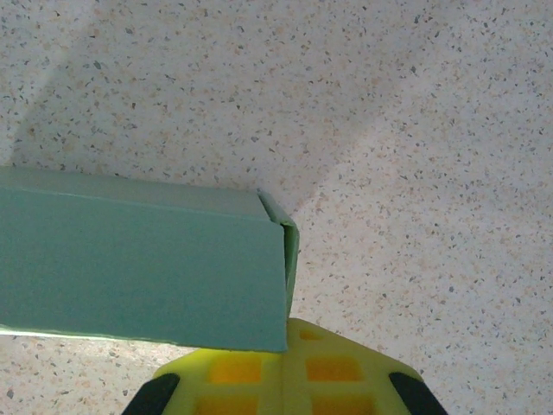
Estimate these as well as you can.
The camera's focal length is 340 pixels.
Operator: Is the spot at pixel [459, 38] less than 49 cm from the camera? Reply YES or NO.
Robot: YES.
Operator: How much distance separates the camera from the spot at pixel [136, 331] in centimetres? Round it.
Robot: 8 cm.
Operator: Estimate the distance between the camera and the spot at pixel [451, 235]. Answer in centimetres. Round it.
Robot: 22 cm.
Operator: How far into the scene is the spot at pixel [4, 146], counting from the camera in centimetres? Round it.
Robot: 19 cm.
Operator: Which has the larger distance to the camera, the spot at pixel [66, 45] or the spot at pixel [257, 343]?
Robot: The spot at pixel [66, 45].
